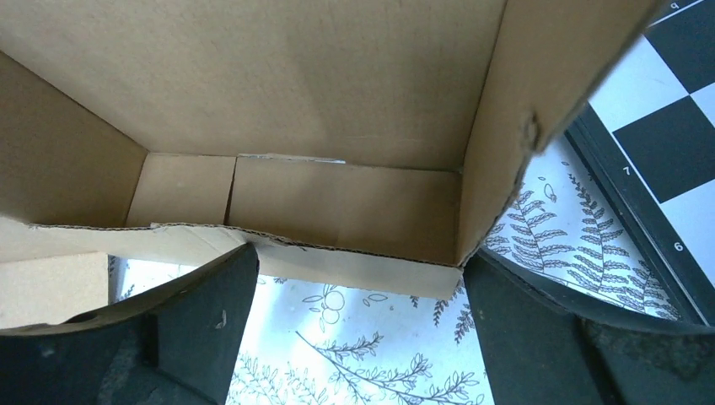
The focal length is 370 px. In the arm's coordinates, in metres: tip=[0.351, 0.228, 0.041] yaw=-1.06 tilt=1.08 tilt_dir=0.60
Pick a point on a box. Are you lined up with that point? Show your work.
Box: at (321, 130)
Going straight down, the gripper lands at: (359, 251)
Gap right in the image: about -0.016 m
Gap up in the image: about 0.054 m
Image right, in the arm's axes = (cos(yaw), sin(yaw)) = (cos(-1.06), sin(-1.06)) = (0.489, -0.872)
Image up, in the arm's axes = (-sin(yaw), cos(yaw)) = (0.872, 0.489)
Move = gap right * image right + gap up * image up = -0.016 * (0.489, -0.872) + 0.054 * (0.872, 0.489) = (0.039, 0.040) m
Goal = tip + move = (0.351, 0.228) + (0.039, 0.040) = (0.390, 0.268) m
Distance to move = sqrt(0.039^2 + 0.040^2) = 0.056 m
Lined up (within 0.02 m)? 0.056 >= 0.02, so no
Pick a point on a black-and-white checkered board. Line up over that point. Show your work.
Black-and-white checkered board: at (653, 99)
Going straight down, the gripper lands at: (359, 251)
Gap right in the image: about 0.127 m
Gap up in the image: about 0.065 m
Image right, in the arm's axes = (cos(yaw), sin(yaw)) = (cos(-1.06), sin(-1.06)) = (0.489, -0.872)
Image up, in the arm's axes = (-sin(yaw), cos(yaw)) = (0.872, 0.489)
Move = gap right * image right + gap up * image up = 0.127 * (0.489, -0.872) + 0.065 * (0.872, 0.489) = (0.119, -0.079) m
Goal = tip + move = (0.351, 0.228) + (0.119, -0.079) = (0.470, 0.149) m
Distance to move = sqrt(0.119^2 + (-0.079)^2) = 0.143 m
Lined up to begin with (within 0.02 m)? 0.143 >= 0.02, so no
